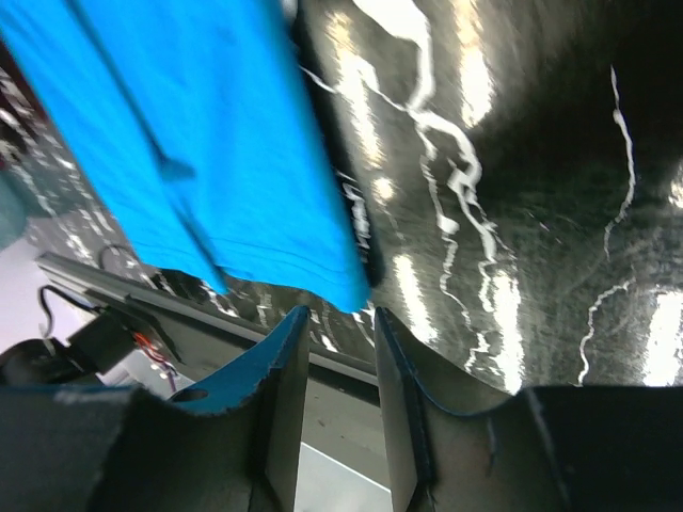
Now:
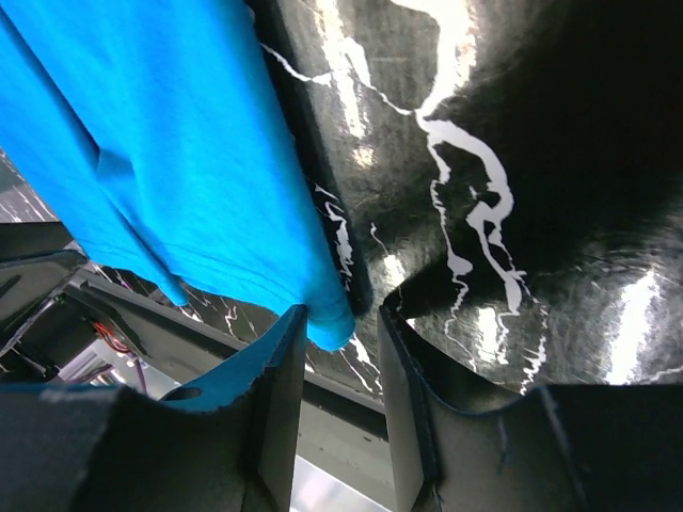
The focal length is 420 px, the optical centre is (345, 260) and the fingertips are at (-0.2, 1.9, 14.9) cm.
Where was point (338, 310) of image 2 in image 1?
[356, 276]
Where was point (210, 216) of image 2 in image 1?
[254, 206]
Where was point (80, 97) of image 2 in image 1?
[155, 116]
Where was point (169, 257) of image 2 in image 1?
[214, 250]
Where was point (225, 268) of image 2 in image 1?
[263, 252]
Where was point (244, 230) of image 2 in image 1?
[281, 215]
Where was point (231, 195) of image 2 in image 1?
[272, 186]
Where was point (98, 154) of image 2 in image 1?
[165, 163]
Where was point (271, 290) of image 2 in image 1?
[301, 266]
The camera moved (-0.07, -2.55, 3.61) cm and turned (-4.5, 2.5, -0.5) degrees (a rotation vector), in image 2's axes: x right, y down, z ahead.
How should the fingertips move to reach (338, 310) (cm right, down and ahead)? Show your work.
Same point in image 1: (356, 276)
Lens distortion: small
With the camera's turn undone = (356, 276) rotated by (4.5, -2.5, 0.5) degrees = (338, 243)
Parallax in y = 243 − 310 = -67 px
Pixels from centre = 243 − 260 = -17 px
Depth = (focal length × move down − pixels from centre × move ahead) ÷ parallax = (420 × (-2.55) − (-17) × 3.61) ÷ (-67) = (-1071 − (-61.37)) ÷ (-67) = -1009.63 ÷ (-67) = 15.1 cm
Right of the camera = (x − centre x) × depth ÷ focal length = (338 − 345) × 15.1 ÷ 420 = -0.3 cm
Down from the camera = (y − centre y) × depth ÷ focal length = (310 − 260) × 15.1 ÷ 420 = 1.8 cm
From the fingertips = (right, down, depth) − fingertips = (-0.3, 1.8, 15.1) − (-0.2, 1.9, 14.9) = (-0.1, -0.1, 0.2) cm
Between the fingers? yes
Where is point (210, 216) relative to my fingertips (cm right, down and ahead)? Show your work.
Same point in image 1: (254, 206)
Lens distortion: small
With the camera's turn undone = (254, 206) rotated by (4.5, -2.5, 0.5) degrees = (234, 170)
Parallax in y = 170 − 216 = -46 px
Pixels from centre = 170 − 260 = -90 px
Depth = (focal length × move down − pixels from centre × move ahead) ÷ parallax = (420 × (-2.55) − (-90) × 3.61) ÷ (-46) = (-1071 − (-324.9)) ÷ (-46) = -746.1 ÷ (-46) = 16.2 cm
Right of the camera = (x − centre x) × depth ÷ focal length = (210 − 345) × 16.2 ÷ 420 = -5.2 cm
Down from the camera = (y − centre y) × depth ÷ focal length = (216 − 260) × 16.2 ÷ 420 = -1.7 cm
From the fingertips = (right, down, depth) − fingertips = (-5.2, -1.7, 16.2) − (-0.2, 1.9, 14.9) = (-5.0, -3.6, 1.3) cm
Between the fingers? no
